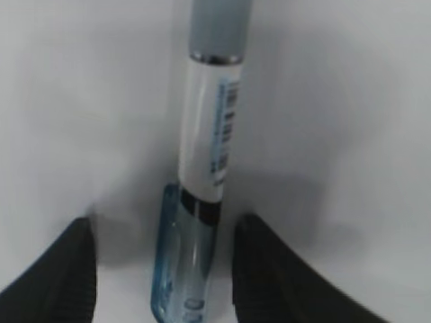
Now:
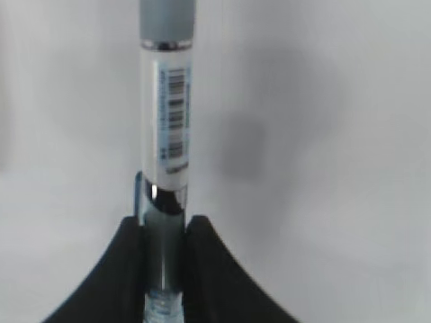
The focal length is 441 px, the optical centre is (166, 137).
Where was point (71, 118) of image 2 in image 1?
[52, 181]
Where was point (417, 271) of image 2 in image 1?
out of view
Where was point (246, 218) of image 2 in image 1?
hidden
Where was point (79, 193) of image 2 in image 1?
hidden
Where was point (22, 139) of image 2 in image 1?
out of view
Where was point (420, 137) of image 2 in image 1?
out of view
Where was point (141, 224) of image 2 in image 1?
on the gripper
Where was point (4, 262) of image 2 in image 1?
out of view
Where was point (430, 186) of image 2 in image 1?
out of view
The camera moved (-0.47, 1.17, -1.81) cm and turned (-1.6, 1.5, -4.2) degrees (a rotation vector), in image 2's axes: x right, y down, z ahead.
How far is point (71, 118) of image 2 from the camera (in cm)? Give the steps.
In image 1: (52, 181)
Lens distortion: small
Without the rotation = (52, 181) rotated by (1.6, -1.5, 4.2) degrees = (37, 160)
Disparity in y = 160 - 118 = 42 px
Pixels from centre = 160 - 137 = 23 px
Depth = (focal length * move down - pixels from centre * move ahead) / disparity = (441 * 1.17 - 23 * (-1.81)) / 42 = (515.97 - (-41.63)) / 42 = 557.6 / 42 = 13.3 cm
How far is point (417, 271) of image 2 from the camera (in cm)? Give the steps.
In image 1: out of view, so can't triangulate
Estimated depth ~ 15.1 cm
